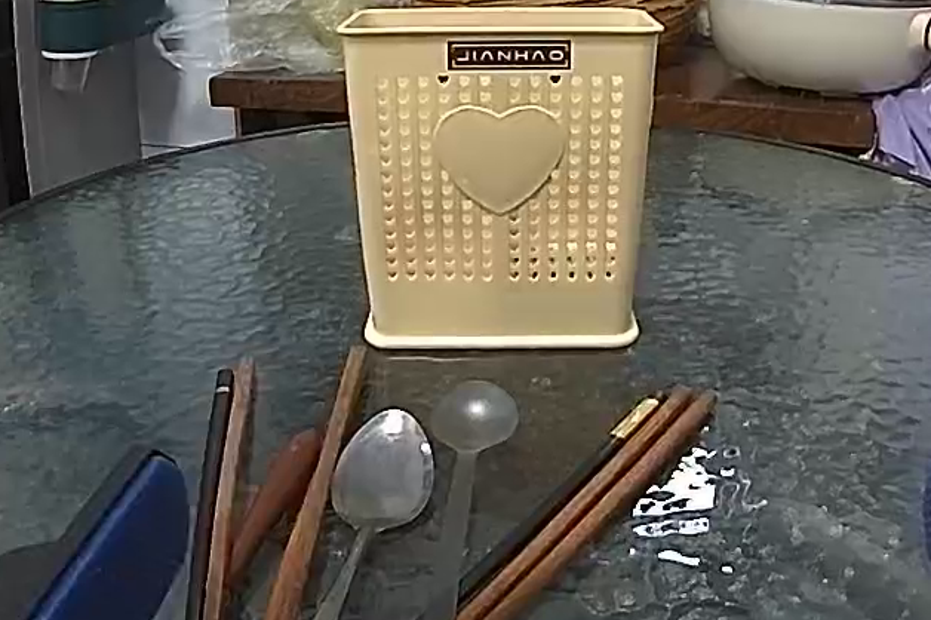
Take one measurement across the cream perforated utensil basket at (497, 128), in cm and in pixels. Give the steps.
True size: about 13.1 cm
Edge pixels: (356, 177), (642, 177)
Apparent size = 642 - 356 = 286 px
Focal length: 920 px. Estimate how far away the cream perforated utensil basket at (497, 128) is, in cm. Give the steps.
Distance = focal length * true size / apparent size = 920 * 13.1 / 286 = 42.1 cm
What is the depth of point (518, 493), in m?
0.334
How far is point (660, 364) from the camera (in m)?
0.430
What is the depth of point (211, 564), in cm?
26.7
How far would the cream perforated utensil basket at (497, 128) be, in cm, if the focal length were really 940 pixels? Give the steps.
Distance = focal length * true size / apparent size = 940 * 13.1 / 286 = 43.1 cm
